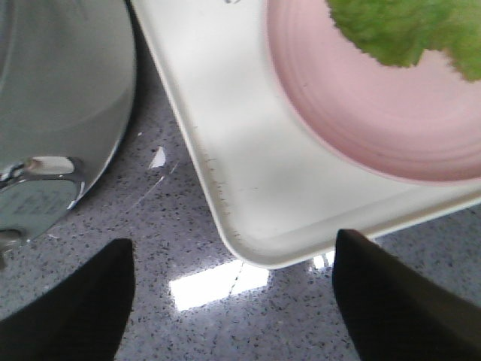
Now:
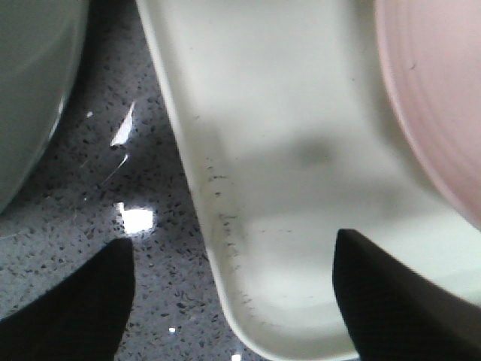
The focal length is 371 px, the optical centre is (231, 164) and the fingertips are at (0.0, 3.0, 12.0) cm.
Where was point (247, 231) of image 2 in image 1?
[232, 191]
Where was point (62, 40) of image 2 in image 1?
[121, 98]
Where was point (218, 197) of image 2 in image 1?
[212, 171]
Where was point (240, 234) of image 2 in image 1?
[228, 193]
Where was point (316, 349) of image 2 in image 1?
[282, 260]
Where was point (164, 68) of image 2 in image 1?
[177, 109]
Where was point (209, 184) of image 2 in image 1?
[206, 164]
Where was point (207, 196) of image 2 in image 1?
[205, 171]
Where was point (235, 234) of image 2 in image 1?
[225, 193]
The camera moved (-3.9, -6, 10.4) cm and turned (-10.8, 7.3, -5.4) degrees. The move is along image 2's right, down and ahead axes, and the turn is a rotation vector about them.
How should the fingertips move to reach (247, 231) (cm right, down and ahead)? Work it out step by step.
In image 1: (232, 191)
Lens distortion: small
Corrected for the turn = (232, 191) rotated by (10.8, -7.3, 5.4) degrees = (185, 118)
Shift in y = 118 - 231 = -113 px
Pixels from centre = 118 - 164 = -46 px
Depth = (focal length · move down - pixels from centre · move ahead) / shift = (371 · (-6) - (-46) · 10.4) / (-113) = (-2226 - (-478.4)) / (-113) = -1747.6 / (-113) = 15.5 cm
Right of the camera = (x - centre x) · depth / focal length = (247 - 231) · 15.5 / 371 = 0.7 cm
Down from the camera = (y - centre y) · depth / focal length = (231 - 164) · 15.5 / 371 = 2.8 cm
From the fingertips = (right, down, depth) - fingertips = (0.7, 2.8, 15.5) - (0.0, 3.0, 12.0) = (0.7, -0.2, 3.5) cm
If I closed now, would that point be between the fingertips? no
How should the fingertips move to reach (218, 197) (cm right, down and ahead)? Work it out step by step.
In image 1: (212, 171)
Lens distortion: small
Corrected for the turn = (212, 171) rotated by (10.8, -7.3, 5.4) degrees = (166, 96)
Shift in y = 96 - 197 = -101 px
Pixels from centre = 96 - 164 = -68 px
Depth = (focal length · move down - pixels from centre · move ahead) / shift = (371 · (-6) - (-68) · 10.4) / (-101) = (-2226 - (-707.2)) / (-101) = -1518.8 / (-101) = 15.0 cm
Right of the camera = (x - centre x) · depth / focal length = (218 - 231) · 15.0 / 371 = -0.5 cm
Down from the camera = (y - centre y) · depth / focal length = (197 - 164) · 15.0 / 371 = 1.3 cm
From the fingertips = (right, down, depth) - fingertips = (-0.5, 1.3, 15.0) - (0.0, 3.0, 12.0) = (-0.5, -1.7, 3.0) cm
If I closed now, would that point be between the fingertips? no
